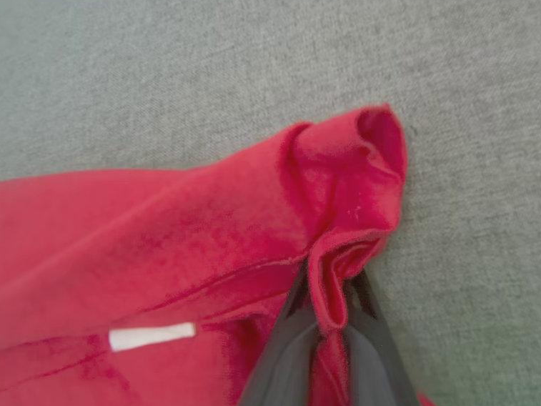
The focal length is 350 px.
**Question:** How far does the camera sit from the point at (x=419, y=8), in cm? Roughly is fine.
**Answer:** 11 centimetres.

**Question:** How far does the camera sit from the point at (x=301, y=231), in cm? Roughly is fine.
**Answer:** 9 centimetres.

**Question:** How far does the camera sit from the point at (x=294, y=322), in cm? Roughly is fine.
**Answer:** 7 centimetres.

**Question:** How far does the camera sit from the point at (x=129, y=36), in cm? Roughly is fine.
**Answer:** 18 centimetres.

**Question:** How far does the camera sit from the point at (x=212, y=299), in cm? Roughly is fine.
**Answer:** 10 centimetres.

